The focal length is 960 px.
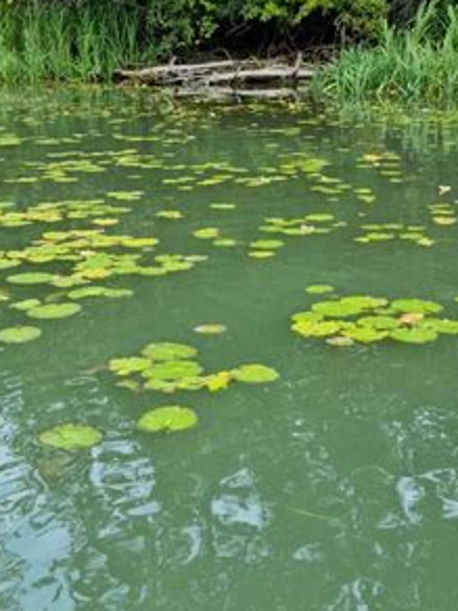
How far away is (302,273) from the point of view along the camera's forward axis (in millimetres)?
3029

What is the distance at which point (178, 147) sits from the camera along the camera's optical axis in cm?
573

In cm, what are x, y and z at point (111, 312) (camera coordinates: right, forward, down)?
(-33, 267, 2)

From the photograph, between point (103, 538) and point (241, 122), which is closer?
point (103, 538)

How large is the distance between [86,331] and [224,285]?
0.54m

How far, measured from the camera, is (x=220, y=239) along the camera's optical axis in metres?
3.47

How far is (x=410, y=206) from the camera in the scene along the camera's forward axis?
399 cm

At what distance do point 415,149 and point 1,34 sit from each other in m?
6.51

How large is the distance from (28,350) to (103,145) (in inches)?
143

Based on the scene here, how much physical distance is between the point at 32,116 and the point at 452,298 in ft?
17.2

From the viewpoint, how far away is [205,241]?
344 cm

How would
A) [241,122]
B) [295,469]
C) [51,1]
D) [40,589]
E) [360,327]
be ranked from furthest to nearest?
[51,1] → [241,122] → [360,327] → [295,469] → [40,589]

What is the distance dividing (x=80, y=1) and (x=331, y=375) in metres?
8.64

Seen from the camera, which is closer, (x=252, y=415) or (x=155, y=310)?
(x=252, y=415)

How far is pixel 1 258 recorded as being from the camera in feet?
10.6

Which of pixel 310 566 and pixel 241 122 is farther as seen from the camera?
pixel 241 122

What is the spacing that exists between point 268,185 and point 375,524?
2973mm

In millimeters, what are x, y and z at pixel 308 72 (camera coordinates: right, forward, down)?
(758, 9013, -2226)

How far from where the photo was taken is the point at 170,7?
10074 mm

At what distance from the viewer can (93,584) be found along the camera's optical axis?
1.48 meters

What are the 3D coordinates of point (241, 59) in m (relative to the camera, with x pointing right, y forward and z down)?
(0.13, 10.11, -2.63)

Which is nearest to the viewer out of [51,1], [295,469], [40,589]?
[40,589]

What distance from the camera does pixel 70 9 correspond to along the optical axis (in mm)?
10412
